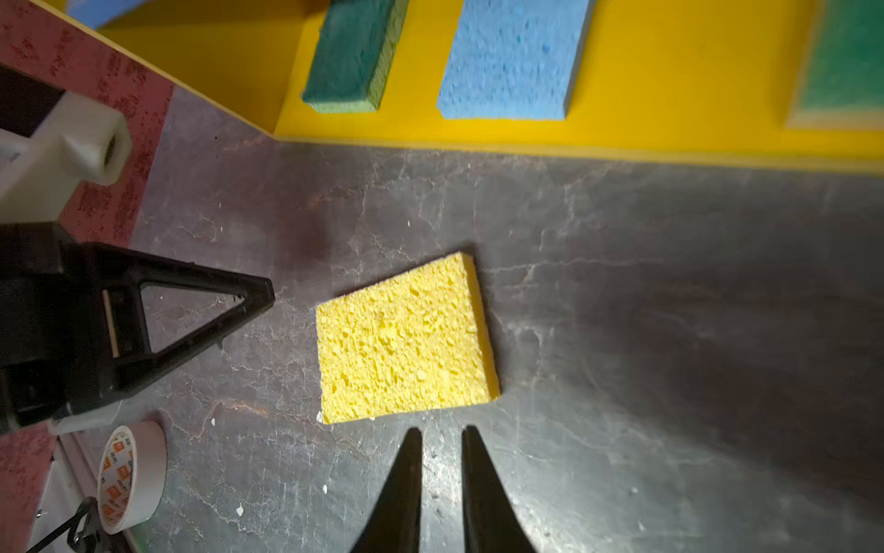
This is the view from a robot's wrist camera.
Looking down from my wrist, is the blue sponge at pixel (517, 49) off to my left? (Y/N) Answer: N.
Estimate how far from the lens the blue sponge at pixel (517, 49) is. No need to be exact. Answer: ~164 millimeters.
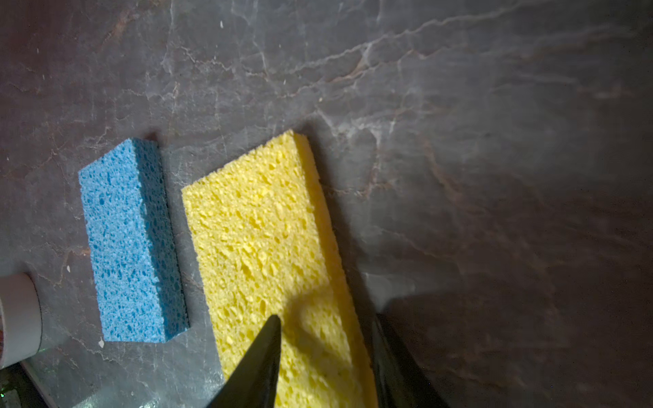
Looking down from my wrist, is the sponge at pixel (141, 303) off to my left? (Y/N) Answer: Y.
Estimate how far from the lens the sponge at pixel (141, 303) is. No need to be exact. Answer: ~146 millimeters.
